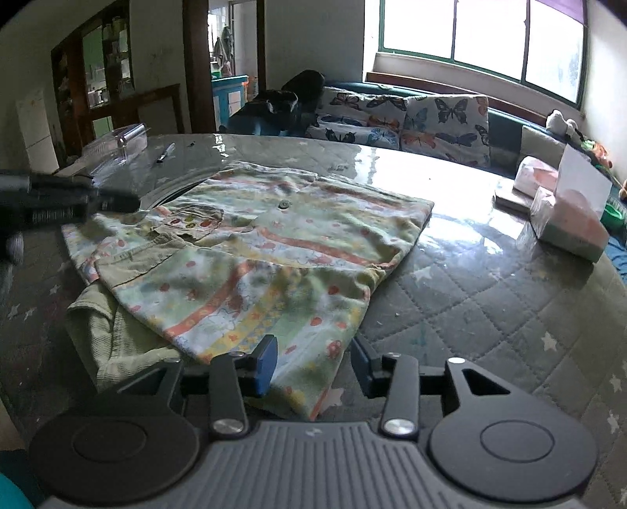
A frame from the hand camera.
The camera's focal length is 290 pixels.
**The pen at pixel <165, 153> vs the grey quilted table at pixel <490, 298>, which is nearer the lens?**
the grey quilted table

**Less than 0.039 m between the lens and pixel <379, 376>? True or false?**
false

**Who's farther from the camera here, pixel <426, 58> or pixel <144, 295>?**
pixel <426, 58>

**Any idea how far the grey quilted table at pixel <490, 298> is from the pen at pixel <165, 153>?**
0.642 m

